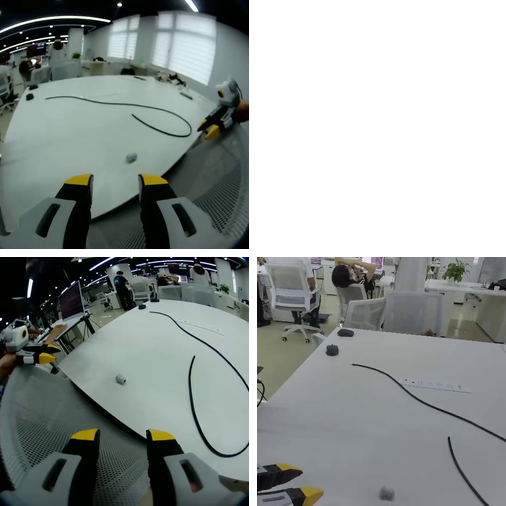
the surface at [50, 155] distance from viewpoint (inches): 10.6
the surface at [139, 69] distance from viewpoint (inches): 100.0
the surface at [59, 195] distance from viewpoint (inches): 2.3
